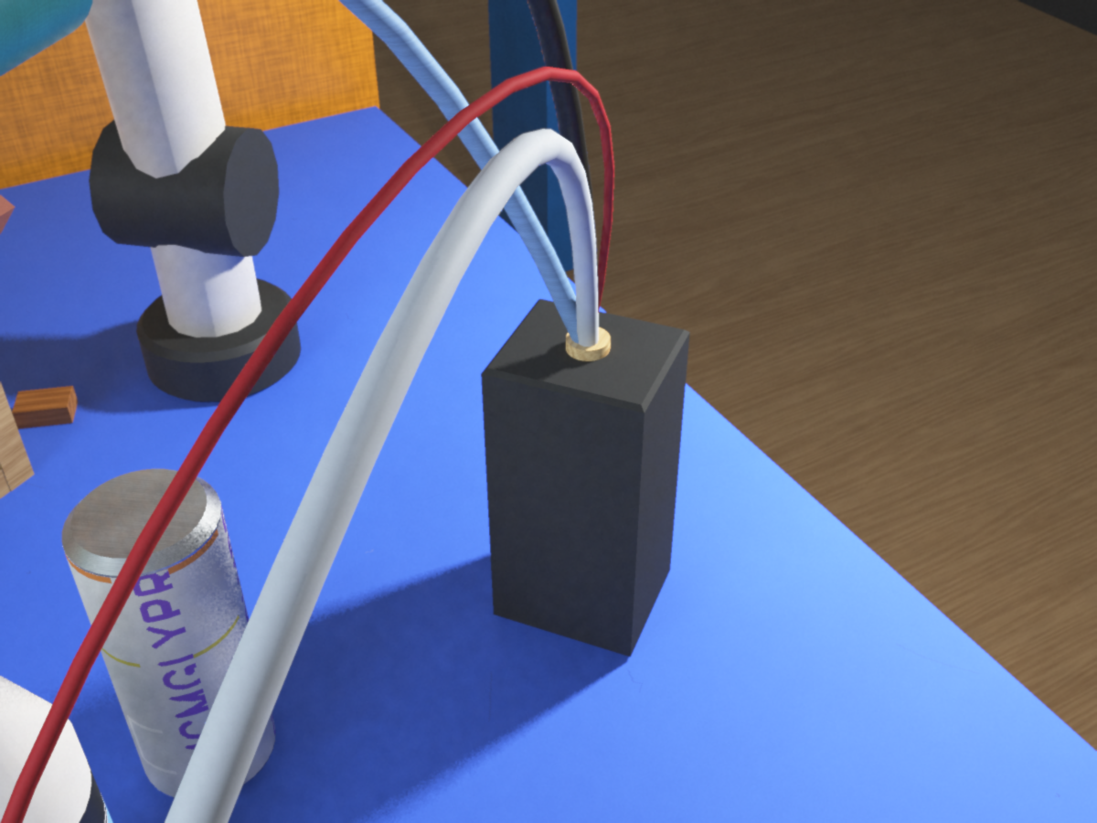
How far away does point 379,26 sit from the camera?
0.35 metres

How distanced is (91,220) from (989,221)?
67.57 inches

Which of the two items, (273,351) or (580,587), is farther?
(580,587)

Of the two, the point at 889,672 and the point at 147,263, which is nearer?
the point at 889,672

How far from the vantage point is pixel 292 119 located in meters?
0.99

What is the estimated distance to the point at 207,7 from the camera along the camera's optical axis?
2.966 ft

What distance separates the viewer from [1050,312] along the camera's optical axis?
73.73 inches

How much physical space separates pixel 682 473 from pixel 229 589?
0.902 ft

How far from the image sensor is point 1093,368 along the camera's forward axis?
1.75 m

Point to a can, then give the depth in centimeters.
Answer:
[164, 614], 39.2 centimeters

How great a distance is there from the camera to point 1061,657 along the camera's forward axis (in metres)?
1.31

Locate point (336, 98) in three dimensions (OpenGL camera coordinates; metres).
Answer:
(-0.182, 0.270, -0.999)

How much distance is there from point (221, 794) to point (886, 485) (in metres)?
1.47

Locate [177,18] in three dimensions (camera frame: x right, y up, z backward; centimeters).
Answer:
(-17.6, 18.6, -55.0)

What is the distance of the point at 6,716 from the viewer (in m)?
0.32

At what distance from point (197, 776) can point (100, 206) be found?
1.665 feet

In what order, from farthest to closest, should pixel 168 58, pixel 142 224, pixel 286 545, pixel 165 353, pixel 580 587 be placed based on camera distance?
pixel 165 353 → pixel 142 224 → pixel 168 58 → pixel 580 587 → pixel 286 545

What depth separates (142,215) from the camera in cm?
60.3
